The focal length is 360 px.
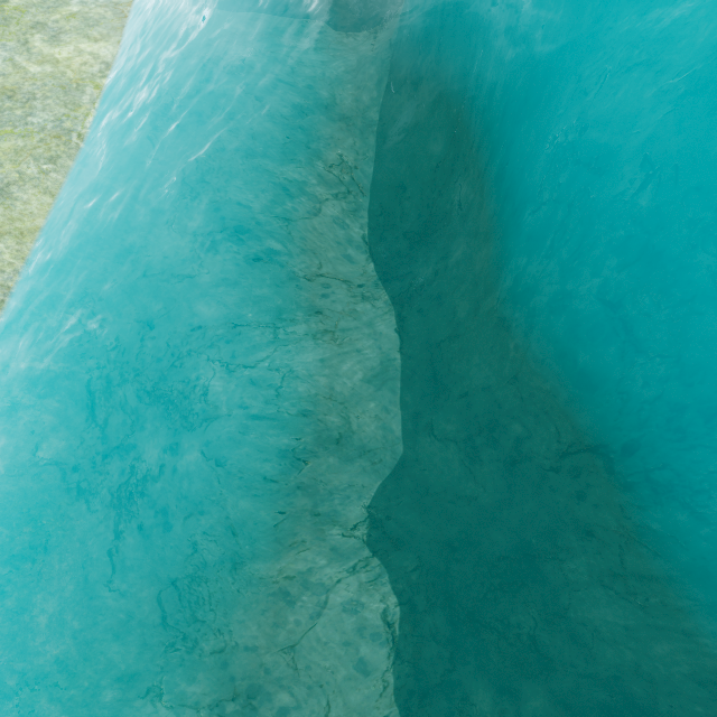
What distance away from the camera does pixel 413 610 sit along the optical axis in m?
9.30

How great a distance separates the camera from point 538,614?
8234 mm

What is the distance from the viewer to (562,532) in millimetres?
7730

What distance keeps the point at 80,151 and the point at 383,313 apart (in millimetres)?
9558

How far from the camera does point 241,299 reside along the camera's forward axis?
930 cm

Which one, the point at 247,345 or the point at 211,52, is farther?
the point at 211,52

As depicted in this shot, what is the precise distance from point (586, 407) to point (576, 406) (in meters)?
0.25

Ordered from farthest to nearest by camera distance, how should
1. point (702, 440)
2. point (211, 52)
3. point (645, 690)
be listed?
1. point (211, 52)
2. point (645, 690)
3. point (702, 440)

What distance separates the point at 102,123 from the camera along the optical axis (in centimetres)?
1027

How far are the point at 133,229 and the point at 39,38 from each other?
7.61 m

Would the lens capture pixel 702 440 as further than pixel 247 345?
No

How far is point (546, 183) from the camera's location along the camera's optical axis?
5.69 m

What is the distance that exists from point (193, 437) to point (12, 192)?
8.45 metres

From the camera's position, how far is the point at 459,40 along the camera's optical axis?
353 inches

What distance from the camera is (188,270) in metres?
9.35

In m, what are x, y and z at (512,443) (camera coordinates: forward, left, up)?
(7.90, -3.40, -1.86)

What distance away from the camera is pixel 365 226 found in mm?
12102

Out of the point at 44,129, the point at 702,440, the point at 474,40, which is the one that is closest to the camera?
the point at 702,440

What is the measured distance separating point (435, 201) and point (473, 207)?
2372mm

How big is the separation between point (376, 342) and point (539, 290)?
4.64 m

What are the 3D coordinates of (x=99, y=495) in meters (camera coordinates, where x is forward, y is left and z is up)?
(8.14, 5.89, -3.12)

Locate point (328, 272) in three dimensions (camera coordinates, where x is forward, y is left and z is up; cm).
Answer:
(1091, 90, 261)

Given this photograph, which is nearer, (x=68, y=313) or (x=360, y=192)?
(x=68, y=313)
